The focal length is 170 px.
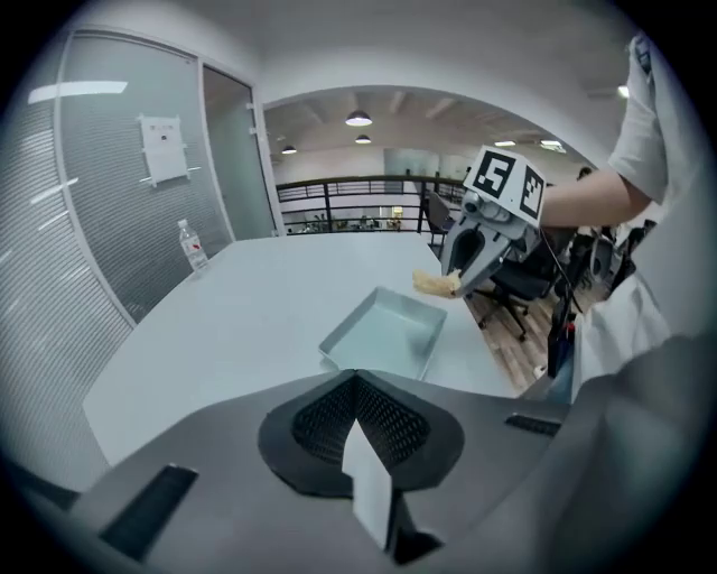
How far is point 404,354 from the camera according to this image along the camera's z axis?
0.261 m

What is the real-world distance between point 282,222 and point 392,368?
2.260 meters

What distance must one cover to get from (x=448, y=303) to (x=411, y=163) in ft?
17.188

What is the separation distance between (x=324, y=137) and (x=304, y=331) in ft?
16.208

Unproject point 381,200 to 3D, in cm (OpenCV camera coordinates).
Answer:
(53.0, -173.7, 308.0)

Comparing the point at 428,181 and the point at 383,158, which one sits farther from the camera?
the point at 383,158

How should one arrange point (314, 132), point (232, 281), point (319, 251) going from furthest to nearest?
point (314, 132)
point (319, 251)
point (232, 281)

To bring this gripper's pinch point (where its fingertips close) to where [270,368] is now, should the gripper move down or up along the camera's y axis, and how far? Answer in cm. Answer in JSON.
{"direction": "down", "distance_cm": 8.0}

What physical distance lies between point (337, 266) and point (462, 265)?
1.108ft

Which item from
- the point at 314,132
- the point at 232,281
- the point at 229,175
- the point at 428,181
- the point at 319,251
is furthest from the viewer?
the point at 314,132

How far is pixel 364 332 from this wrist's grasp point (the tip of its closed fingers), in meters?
0.191

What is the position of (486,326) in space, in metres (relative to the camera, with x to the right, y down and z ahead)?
(1.152, 0.337, 1.233)

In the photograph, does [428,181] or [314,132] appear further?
[314,132]

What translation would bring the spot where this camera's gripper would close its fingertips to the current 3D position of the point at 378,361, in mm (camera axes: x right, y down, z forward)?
(29, 63, 144)

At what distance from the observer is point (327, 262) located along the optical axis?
512mm

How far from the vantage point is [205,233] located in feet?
3.214

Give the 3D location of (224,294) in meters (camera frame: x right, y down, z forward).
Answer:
(-0.367, 0.017, 0.409)

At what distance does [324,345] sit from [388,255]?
1.248ft

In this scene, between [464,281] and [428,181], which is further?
[428,181]

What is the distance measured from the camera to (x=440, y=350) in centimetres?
26.3

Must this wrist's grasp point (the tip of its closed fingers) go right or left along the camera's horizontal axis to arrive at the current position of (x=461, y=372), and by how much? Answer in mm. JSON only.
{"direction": "right", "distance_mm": 162}

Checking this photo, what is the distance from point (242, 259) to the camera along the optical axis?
0.577 m

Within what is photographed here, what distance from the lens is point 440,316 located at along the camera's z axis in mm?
299

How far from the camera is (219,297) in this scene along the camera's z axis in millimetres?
397

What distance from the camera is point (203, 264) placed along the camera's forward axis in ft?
1.631

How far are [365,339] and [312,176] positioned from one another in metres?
4.873

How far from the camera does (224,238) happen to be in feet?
3.900
